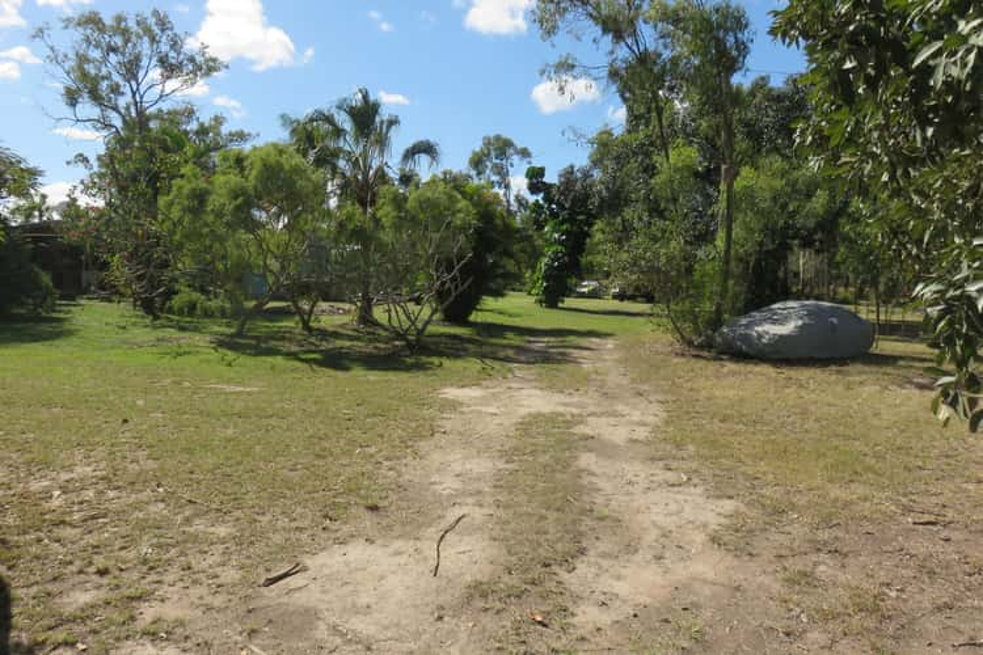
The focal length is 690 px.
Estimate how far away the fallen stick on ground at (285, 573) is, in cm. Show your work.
Edge pixels: (260, 585), (303, 565)
Physical size ≈ 27.8 cm
Apparent size = √((303 - 260)² + (585 - 565)²) = 47 px
Distance = focal length × physical size / apparent size = 690 × 27.8 / 47 = 408.1 cm
